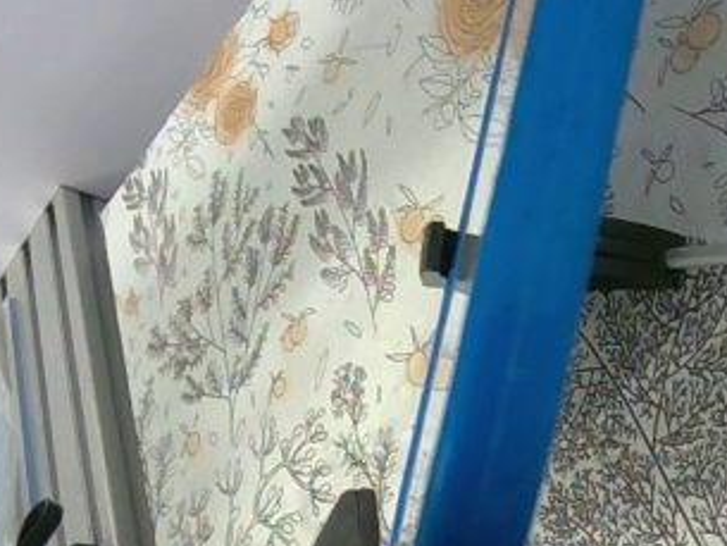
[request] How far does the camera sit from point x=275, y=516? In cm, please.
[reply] 34.1 centimetres
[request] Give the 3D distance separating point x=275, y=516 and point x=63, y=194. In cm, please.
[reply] 28.2 centimetres
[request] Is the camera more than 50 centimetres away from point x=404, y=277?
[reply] No
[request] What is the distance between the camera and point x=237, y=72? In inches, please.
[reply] 17.6 inches
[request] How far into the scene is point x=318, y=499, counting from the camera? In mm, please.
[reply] 325 millimetres
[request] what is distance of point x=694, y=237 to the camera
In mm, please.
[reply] 246 millimetres
